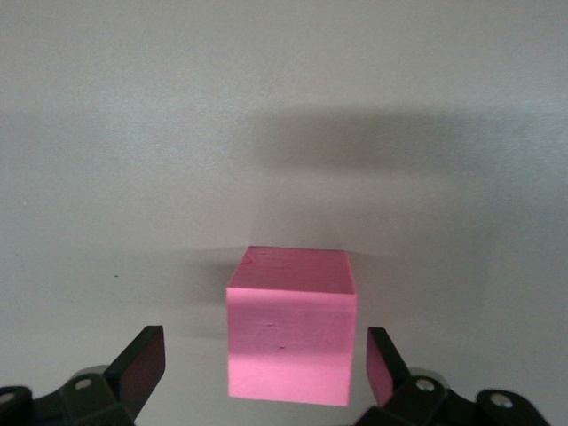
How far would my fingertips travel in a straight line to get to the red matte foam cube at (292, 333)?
0.6 inches.
